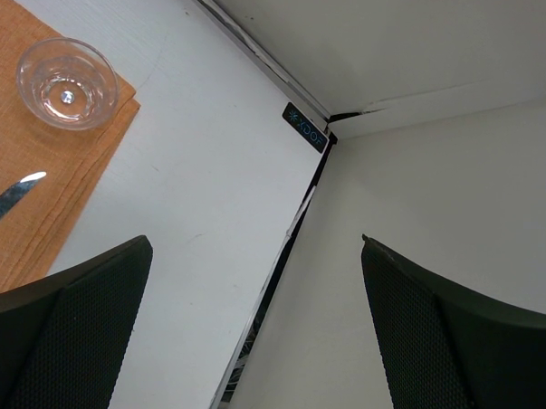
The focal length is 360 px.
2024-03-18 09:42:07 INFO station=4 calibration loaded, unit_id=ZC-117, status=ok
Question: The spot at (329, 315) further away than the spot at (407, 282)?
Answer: Yes.

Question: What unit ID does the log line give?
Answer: The unit ID in the log line is ZC-117.

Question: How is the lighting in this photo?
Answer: Rather dim, with soft, muted light.

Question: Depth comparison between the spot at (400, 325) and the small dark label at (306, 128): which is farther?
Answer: The small dark label at (306, 128).

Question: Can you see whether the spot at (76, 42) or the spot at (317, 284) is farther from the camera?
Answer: The spot at (317, 284).

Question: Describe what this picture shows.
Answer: Two dark gripper fingers reach over a white tabletop beside a pale wall, with a clear glass bowl and a metal blade tip on an orange-brown cloth or mat at the left.

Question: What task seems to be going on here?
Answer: Unclear, possibly handling or arranging tableware.

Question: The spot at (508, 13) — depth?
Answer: 37.3 cm.

